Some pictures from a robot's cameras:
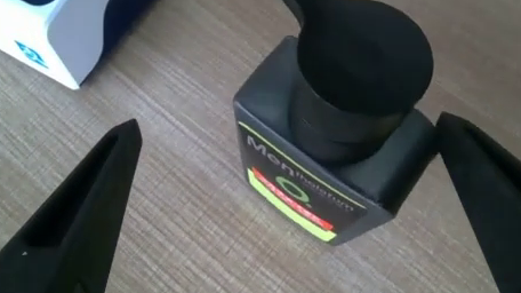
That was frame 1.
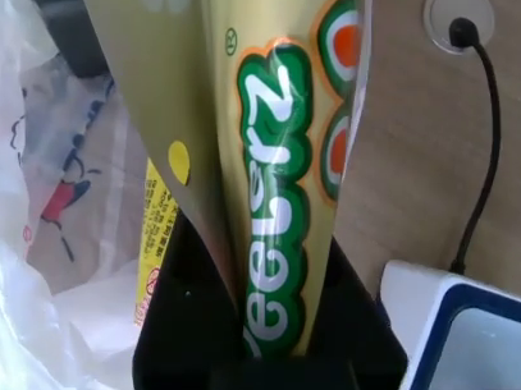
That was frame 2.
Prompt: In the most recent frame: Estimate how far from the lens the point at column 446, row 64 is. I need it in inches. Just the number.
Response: 14

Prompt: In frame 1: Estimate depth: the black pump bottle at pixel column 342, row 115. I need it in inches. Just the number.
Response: 3

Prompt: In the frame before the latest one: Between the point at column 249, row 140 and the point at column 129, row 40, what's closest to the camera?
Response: point at column 249, row 140

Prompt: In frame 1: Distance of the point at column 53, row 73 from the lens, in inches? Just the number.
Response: 8

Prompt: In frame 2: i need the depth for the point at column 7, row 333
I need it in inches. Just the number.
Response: 6

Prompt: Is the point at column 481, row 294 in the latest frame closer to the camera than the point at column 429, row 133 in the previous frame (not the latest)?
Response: Nope

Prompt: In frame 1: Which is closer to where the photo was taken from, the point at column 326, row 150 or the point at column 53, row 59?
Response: point at column 326, row 150

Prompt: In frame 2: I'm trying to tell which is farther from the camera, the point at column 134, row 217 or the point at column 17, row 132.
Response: point at column 134, row 217

